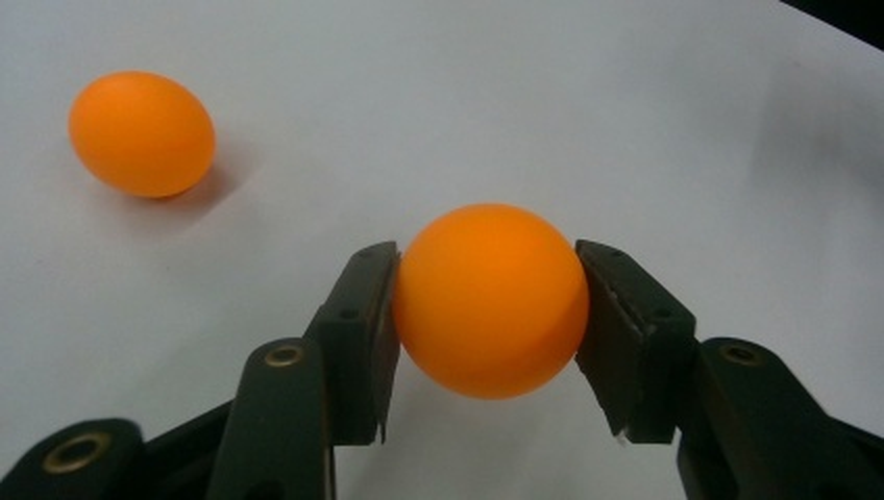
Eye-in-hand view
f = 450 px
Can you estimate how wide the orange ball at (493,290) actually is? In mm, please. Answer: I'd estimate 33 mm.
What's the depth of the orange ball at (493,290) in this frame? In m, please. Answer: I'd estimate 0.068 m.
